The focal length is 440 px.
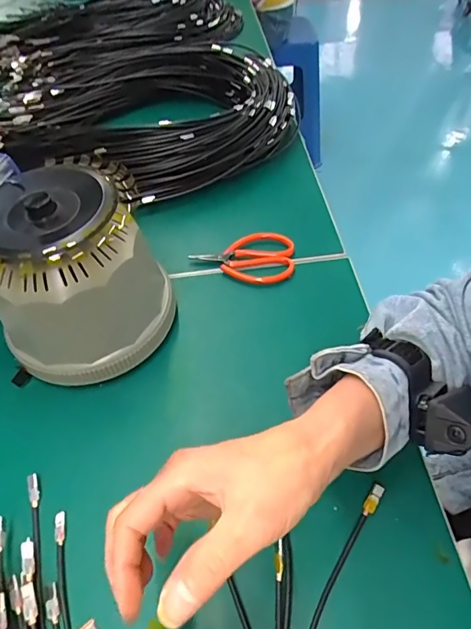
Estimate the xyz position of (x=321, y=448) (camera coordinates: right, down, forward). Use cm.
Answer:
(4.6, 7.1, 23.7)

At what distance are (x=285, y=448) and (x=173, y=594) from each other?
3.26 inches

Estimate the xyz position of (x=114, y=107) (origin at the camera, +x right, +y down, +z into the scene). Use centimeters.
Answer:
(-20.2, -34.4, 74.0)

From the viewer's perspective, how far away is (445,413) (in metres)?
0.273

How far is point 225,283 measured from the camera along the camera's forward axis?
487 mm

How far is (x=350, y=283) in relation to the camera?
0.475m

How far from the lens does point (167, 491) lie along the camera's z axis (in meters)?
0.222

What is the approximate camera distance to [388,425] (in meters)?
0.280

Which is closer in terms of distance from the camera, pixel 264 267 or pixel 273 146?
pixel 264 267

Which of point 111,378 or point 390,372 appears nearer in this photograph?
point 390,372

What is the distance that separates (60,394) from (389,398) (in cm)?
28.6

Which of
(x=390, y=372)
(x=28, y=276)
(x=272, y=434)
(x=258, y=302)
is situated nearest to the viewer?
(x=272, y=434)

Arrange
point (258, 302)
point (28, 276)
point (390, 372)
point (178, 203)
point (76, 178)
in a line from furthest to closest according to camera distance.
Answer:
point (178, 203) > point (258, 302) > point (76, 178) > point (28, 276) > point (390, 372)

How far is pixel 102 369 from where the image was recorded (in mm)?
396

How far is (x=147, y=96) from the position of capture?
0.760m

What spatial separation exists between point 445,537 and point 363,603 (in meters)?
0.073

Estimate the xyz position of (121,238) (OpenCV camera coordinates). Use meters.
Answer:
(-0.094, -0.062, 0.366)

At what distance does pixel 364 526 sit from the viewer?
0.323 metres

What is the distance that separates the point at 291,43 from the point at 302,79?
0.604 ft

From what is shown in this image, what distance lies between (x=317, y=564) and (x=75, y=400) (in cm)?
24.3

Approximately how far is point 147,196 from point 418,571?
0.481 meters

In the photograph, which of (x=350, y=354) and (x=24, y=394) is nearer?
(x=350, y=354)

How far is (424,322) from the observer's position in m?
0.326
